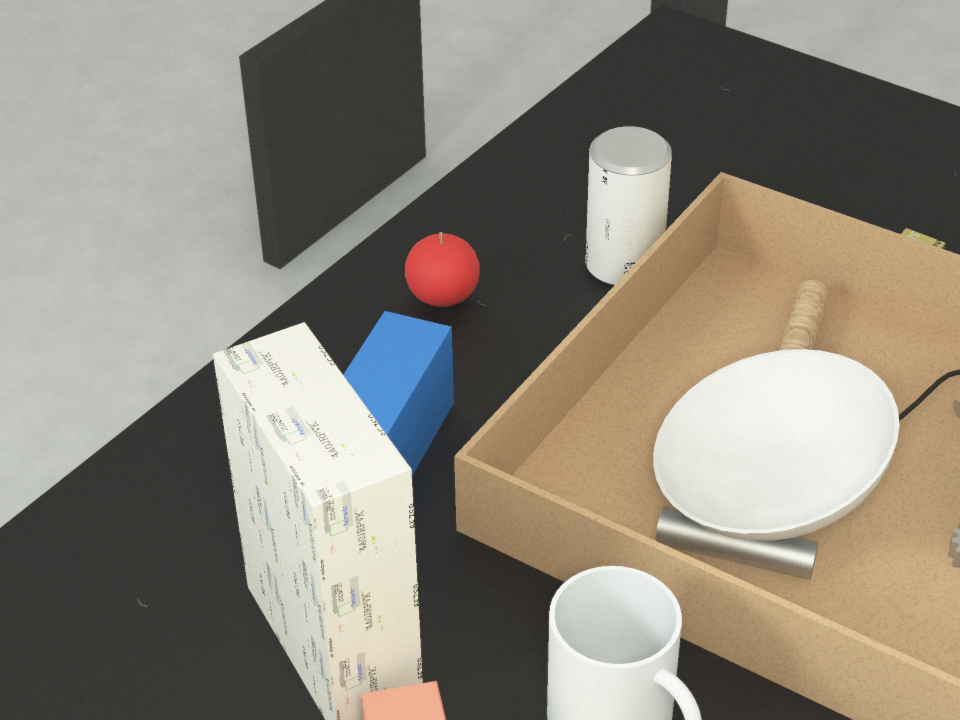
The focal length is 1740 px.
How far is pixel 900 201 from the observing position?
5.067 feet

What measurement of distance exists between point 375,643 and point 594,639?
6.01 inches

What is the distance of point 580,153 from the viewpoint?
1.606m

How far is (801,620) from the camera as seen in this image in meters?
1.097

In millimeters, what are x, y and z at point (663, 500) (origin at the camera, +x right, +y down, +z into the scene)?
(134, 102, 1269)

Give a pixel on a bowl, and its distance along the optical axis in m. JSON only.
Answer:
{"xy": [777, 444], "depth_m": 1.255}

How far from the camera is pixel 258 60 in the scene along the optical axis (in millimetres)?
2683

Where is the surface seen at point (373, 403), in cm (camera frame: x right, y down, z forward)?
(-7.6, 3.1, 124.0)

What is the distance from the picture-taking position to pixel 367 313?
1437 millimetres

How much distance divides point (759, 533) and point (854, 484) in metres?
0.096

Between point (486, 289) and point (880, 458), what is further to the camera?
point (486, 289)

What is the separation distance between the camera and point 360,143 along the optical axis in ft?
9.838

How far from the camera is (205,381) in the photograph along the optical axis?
4.516 ft

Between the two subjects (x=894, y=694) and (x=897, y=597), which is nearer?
(x=894, y=694)

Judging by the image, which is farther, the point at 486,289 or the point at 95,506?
the point at 486,289

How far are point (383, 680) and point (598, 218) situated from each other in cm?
47.8

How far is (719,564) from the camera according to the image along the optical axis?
1.222 metres

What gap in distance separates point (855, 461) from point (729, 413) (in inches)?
4.02
